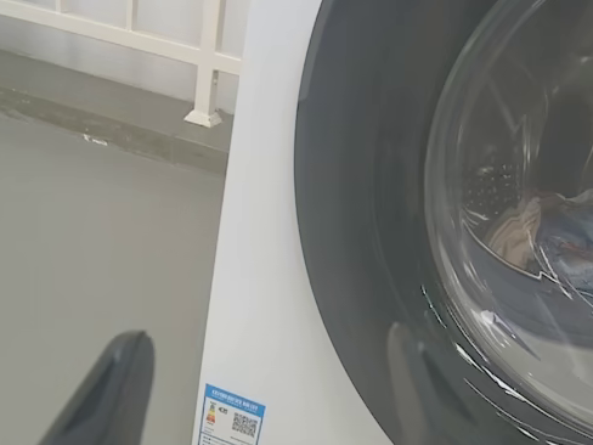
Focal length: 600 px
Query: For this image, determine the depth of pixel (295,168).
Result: Around 442 millimeters.
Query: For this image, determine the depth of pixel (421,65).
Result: Around 405 millimeters.
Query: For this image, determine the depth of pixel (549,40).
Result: Around 406 millimeters.
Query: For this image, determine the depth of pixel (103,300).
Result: Around 895 millimeters.
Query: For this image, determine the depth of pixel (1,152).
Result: Around 1212 millimeters.
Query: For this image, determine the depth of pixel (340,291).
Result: Around 466 millimeters.
